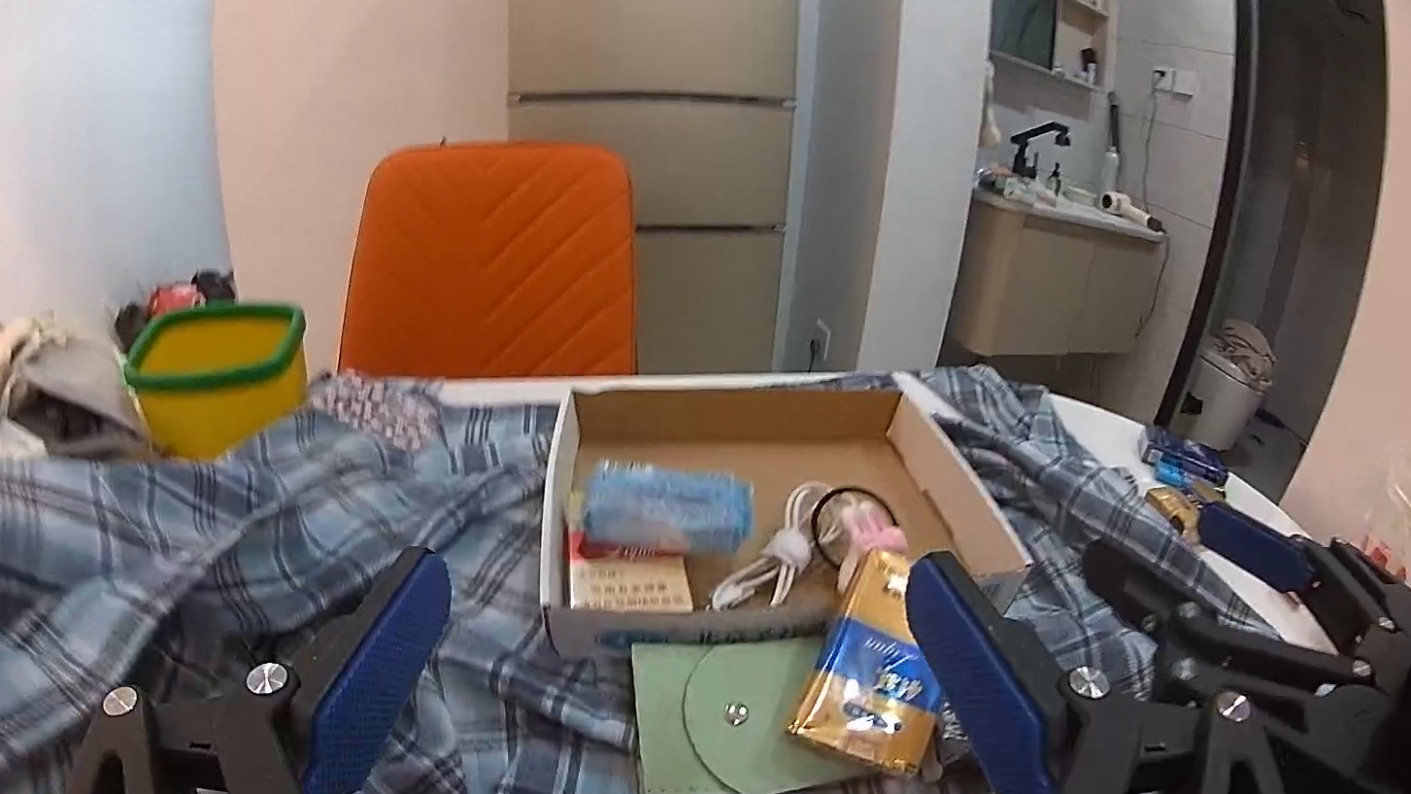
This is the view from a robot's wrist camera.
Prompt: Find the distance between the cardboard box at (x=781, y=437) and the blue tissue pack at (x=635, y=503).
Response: approx 16.5cm

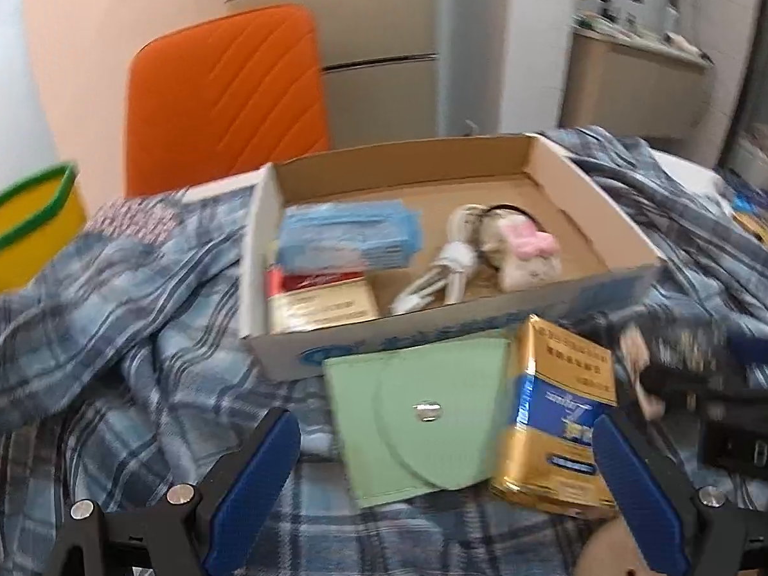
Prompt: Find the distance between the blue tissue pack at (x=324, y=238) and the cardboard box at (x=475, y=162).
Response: approx 18.3cm

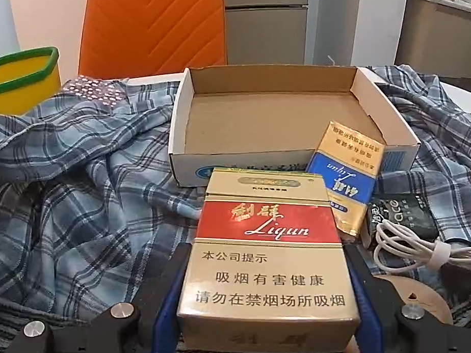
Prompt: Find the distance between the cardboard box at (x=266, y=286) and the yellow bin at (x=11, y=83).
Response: approx 40.8cm

